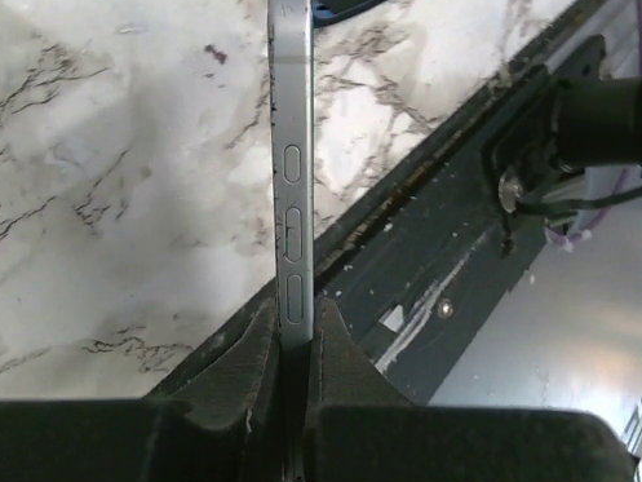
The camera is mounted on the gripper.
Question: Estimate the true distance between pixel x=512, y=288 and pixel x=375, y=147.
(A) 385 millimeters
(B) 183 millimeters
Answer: B

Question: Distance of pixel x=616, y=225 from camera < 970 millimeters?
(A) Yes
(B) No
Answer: A

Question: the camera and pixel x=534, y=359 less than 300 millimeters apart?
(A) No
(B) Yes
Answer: A

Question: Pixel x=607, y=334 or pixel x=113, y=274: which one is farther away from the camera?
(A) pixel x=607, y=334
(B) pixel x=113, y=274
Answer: A

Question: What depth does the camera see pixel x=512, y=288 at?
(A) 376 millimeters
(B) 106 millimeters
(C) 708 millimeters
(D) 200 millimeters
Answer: A

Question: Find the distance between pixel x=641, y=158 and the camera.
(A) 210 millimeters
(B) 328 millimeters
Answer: B

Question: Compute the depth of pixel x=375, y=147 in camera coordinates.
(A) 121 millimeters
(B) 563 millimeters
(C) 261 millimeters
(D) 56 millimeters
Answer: C

